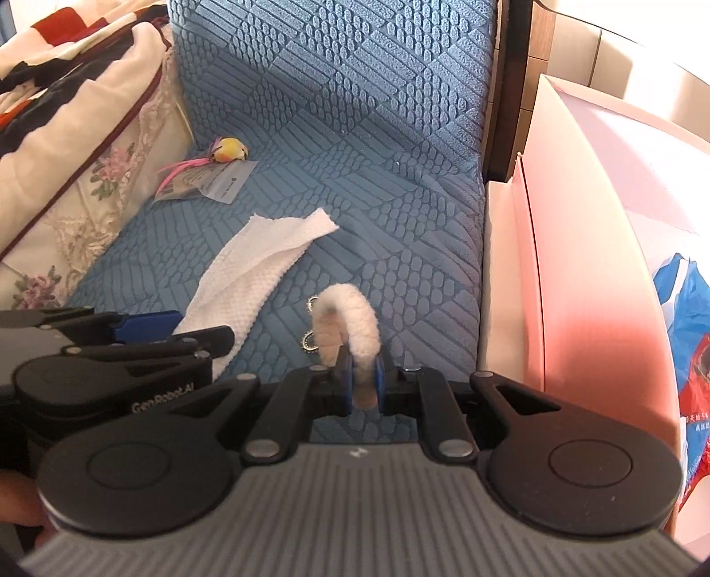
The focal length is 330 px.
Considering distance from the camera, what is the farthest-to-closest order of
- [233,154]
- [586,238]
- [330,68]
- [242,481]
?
[233,154] > [330,68] > [586,238] > [242,481]

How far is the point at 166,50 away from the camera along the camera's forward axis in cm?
28.8

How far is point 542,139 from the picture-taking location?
8.35 inches

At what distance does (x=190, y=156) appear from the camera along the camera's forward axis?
37.1 centimetres

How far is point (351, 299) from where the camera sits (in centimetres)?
13.6

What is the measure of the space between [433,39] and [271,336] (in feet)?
0.929

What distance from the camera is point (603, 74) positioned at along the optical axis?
744 mm

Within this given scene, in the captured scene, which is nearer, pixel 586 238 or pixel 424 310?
pixel 586 238

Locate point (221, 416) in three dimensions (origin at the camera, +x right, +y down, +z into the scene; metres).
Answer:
(-0.031, 0.032, 0.064)

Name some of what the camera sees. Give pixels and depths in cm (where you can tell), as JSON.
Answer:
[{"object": "pink bin", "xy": [577, 266], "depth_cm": 13.7}, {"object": "cloth", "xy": [258, 271], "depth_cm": 23.1}, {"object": "gold bow charm", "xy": [311, 342]}, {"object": "fluffy white ring", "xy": [355, 320]}]

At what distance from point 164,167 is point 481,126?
36.3 centimetres

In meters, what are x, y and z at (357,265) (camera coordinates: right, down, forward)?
(-0.002, -0.005, 0.243)

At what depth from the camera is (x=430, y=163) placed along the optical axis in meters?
0.322

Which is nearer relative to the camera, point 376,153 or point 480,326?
point 480,326

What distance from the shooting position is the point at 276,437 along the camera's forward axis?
5.9 cm

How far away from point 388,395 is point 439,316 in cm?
13.2

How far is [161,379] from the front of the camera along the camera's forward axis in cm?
10.5

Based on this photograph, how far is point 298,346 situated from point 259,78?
29.9cm
